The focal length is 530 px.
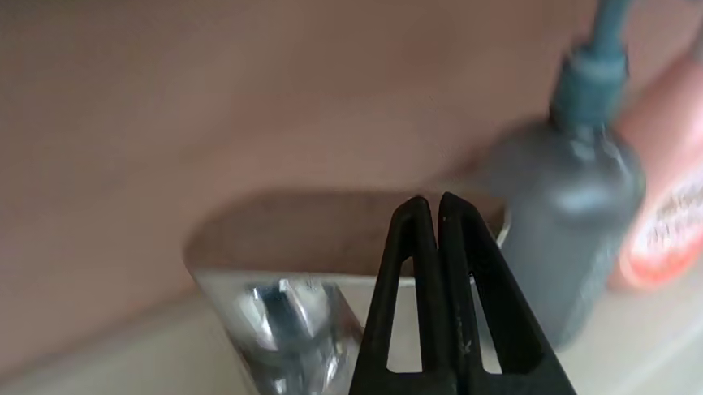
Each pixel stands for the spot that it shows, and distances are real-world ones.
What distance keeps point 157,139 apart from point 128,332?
0.317 ft

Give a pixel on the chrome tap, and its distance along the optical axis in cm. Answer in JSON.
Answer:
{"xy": [290, 319], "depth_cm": 16.5}

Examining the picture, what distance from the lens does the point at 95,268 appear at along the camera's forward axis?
0.706 ft

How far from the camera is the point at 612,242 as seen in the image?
0.711 feet

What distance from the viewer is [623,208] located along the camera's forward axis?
20.9 cm

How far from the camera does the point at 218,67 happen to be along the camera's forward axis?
0.638 ft

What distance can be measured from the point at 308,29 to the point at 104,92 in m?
0.07

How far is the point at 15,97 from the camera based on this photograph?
16.7 cm

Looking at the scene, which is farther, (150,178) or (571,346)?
(571,346)

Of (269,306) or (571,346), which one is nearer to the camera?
(269,306)

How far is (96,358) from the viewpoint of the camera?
233 mm

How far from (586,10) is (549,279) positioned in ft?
0.50

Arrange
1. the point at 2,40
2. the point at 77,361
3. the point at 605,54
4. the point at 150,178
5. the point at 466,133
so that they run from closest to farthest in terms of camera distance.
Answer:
the point at 2,40 → the point at 605,54 → the point at 150,178 → the point at 77,361 → the point at 466,133

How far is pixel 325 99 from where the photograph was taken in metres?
0.23

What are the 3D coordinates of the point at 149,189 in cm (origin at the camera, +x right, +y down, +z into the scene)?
(-7.8, -0.3, 20.8)

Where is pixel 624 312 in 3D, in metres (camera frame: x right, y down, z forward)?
(0.167, 0.070, 0.303)

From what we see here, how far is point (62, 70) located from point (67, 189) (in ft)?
0.15

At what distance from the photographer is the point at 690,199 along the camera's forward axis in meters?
0.25
